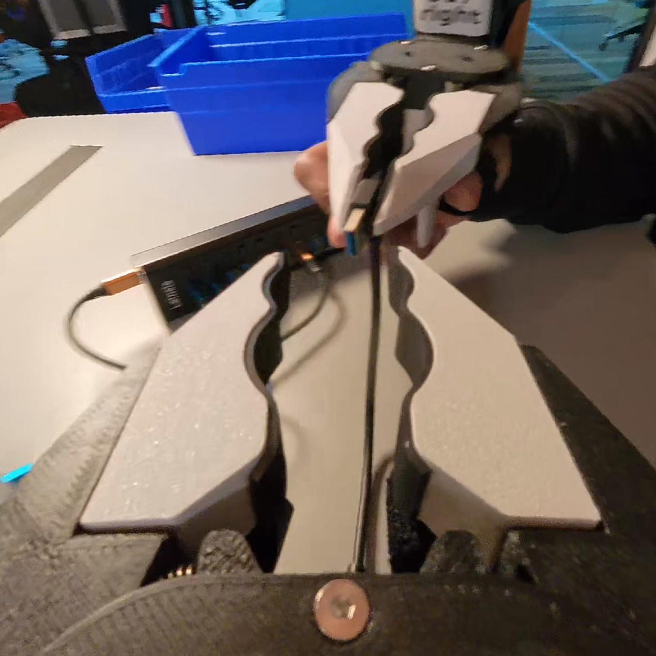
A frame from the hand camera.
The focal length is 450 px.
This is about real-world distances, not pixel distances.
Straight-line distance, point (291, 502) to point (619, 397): 19 centimeters.
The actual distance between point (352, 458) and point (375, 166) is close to 14 centimeters.
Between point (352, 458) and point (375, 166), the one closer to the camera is point (375, 166).
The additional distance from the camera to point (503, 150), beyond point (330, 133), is 5 centimeters.
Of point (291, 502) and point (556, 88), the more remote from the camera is point (556, 88).
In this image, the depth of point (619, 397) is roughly 25 centimeters.
